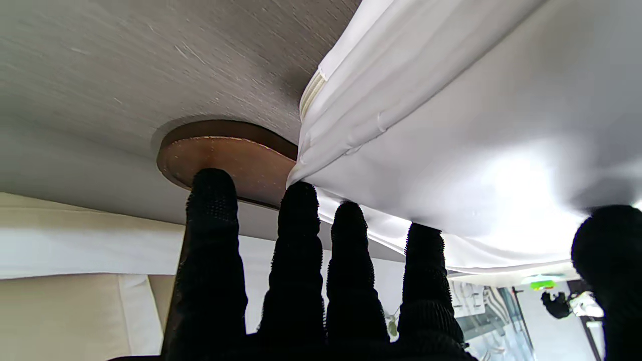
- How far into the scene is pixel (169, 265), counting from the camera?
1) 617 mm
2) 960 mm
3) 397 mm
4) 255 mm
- 3)
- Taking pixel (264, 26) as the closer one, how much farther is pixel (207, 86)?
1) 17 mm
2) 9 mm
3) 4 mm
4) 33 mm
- 4)
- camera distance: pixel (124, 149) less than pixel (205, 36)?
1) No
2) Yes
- 1)
